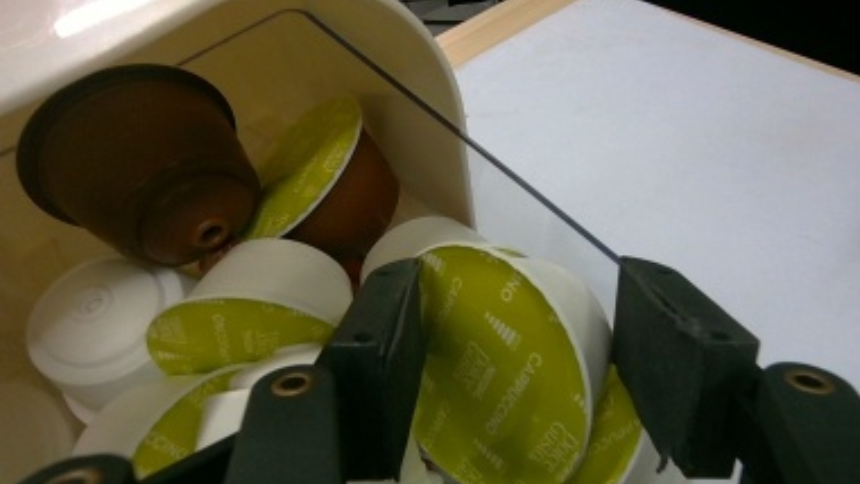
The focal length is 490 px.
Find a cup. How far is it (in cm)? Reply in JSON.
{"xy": [134, 168], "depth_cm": 11.3}
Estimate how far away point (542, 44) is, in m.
0.440
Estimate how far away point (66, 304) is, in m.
0.125
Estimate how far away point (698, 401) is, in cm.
6.9
